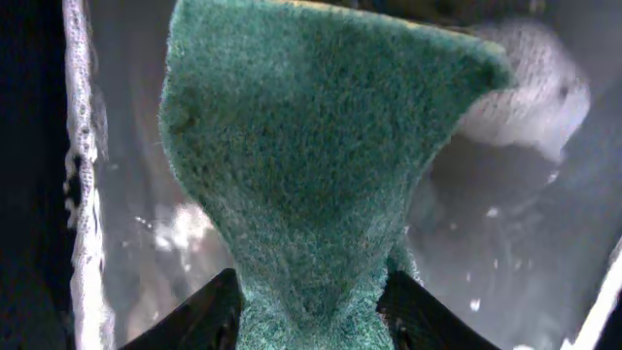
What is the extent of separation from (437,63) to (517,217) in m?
0.053

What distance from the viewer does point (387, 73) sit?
79mm

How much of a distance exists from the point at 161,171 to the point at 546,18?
11.4 cm

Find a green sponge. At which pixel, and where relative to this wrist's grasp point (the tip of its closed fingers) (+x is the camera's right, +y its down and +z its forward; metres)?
(311, 145), offset (0.001, -0.041, -0.014)

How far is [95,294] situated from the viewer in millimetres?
108

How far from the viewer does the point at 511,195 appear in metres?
0.093

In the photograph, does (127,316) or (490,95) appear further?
(127,316)

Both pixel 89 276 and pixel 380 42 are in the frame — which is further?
pixel 89 276

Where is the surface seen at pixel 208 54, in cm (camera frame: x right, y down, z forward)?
(-2.6, -3.0, 7.9)

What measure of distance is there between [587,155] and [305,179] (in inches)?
3.14

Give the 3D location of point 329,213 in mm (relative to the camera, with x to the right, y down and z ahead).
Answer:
(4, 10, 85)

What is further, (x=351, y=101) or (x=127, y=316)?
(x=127, y=316)

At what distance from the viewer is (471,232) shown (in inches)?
3.85

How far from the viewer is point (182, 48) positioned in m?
0.080

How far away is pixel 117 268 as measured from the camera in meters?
0.107

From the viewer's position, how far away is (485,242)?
0.098 metres

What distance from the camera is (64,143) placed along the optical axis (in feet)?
0.301
